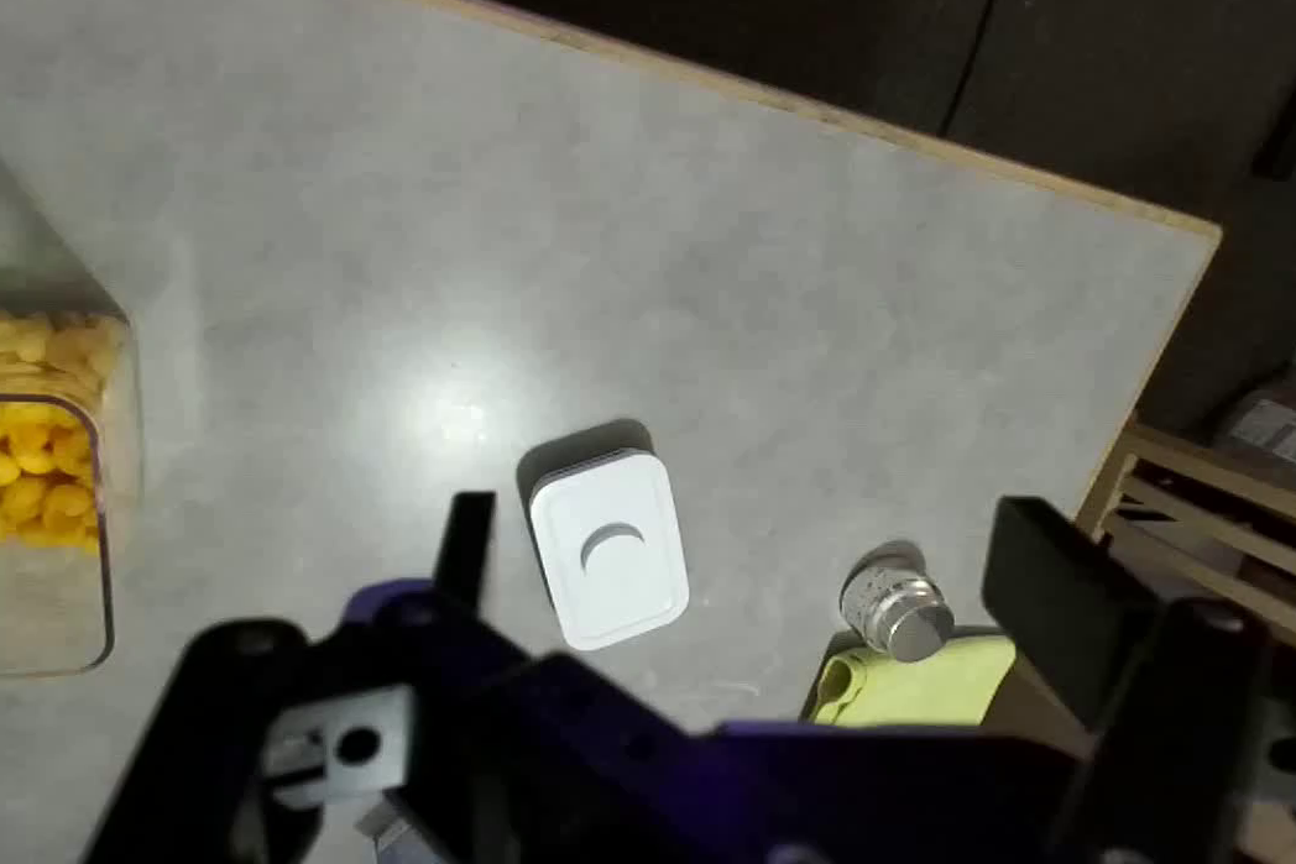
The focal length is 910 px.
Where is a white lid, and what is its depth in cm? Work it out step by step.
Position in the image: (605, 519)
Endpoints: (543, 568), (678, 529)
Apparent size = √((678 - 543)² + (568 - 529)²) = 141 px
True size ≈ 10.5 cm
Distance = focal length × true size / apparent size = 910 × 10.5 / 141 = 67.8 cm
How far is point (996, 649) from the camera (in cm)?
85.6
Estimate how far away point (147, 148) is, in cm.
51.5
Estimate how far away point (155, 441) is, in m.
0.59
